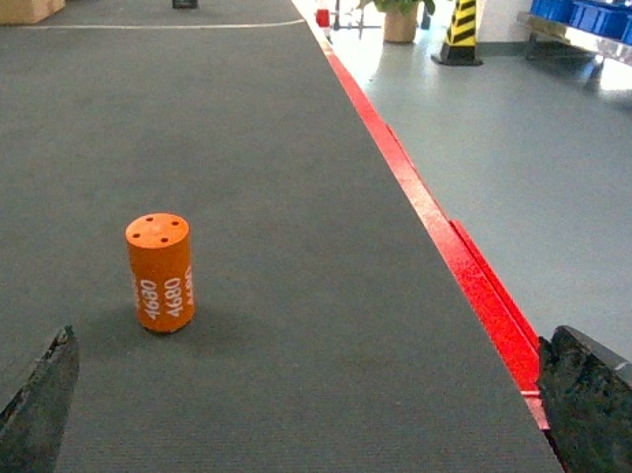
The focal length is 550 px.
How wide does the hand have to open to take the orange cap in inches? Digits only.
1.5
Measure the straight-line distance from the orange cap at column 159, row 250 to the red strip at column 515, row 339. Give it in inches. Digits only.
10.3
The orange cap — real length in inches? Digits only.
3.5
